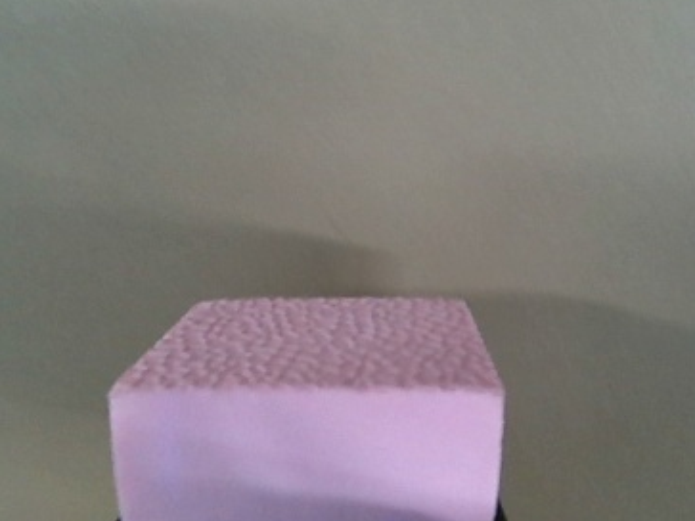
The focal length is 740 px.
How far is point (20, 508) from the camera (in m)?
0.256
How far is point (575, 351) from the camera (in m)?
0.216
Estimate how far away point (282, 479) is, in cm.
11.4
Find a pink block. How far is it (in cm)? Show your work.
Position in the image: (307, 443)
Opposite edges: (119, 495), (496, 495)
Size in the image = 496 - 119 = 377 px
True size ≈ 5.9 cm
Depth = focal length * true size / size in the image = 740 * 5.9 / 377 = 11.6 cm
